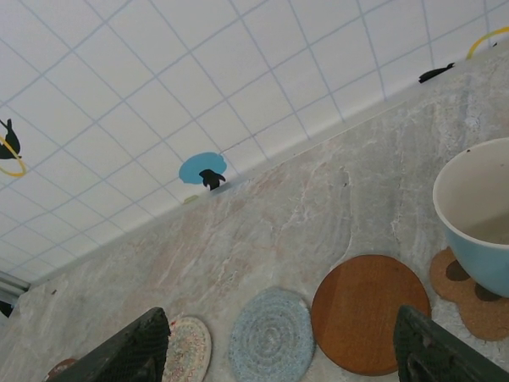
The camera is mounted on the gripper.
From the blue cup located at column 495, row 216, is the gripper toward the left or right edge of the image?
left
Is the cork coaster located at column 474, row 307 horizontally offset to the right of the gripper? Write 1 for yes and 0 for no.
1
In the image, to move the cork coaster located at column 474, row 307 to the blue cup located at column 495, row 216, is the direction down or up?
up
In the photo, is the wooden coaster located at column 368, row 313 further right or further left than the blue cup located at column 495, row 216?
left
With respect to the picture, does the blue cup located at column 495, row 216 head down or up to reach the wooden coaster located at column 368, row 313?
down
